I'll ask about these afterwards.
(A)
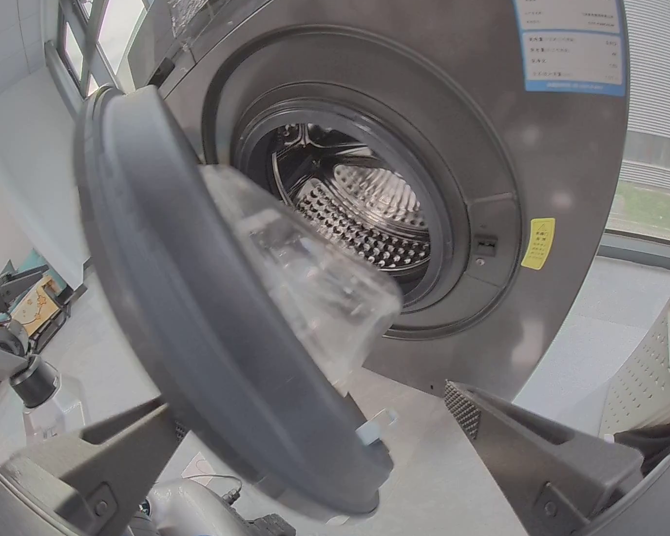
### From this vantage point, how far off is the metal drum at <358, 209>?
roughly 60.9 cm

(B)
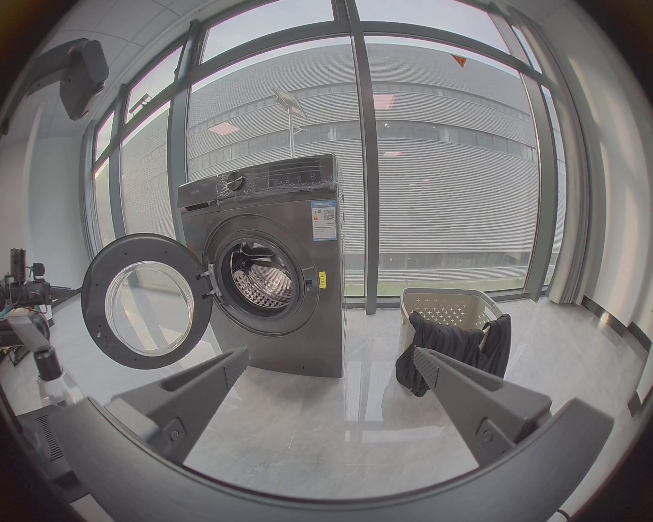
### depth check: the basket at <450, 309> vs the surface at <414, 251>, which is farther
the surface at <414, 251>

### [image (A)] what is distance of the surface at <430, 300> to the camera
roughly 31.4 cm

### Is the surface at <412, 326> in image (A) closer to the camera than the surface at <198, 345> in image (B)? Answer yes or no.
yes

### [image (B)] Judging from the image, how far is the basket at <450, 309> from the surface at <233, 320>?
roughly 91.4 cm

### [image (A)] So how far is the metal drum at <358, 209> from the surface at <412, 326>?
roughly 33.2 cm

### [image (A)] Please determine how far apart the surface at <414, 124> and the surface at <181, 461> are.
roughly 90.9 cm

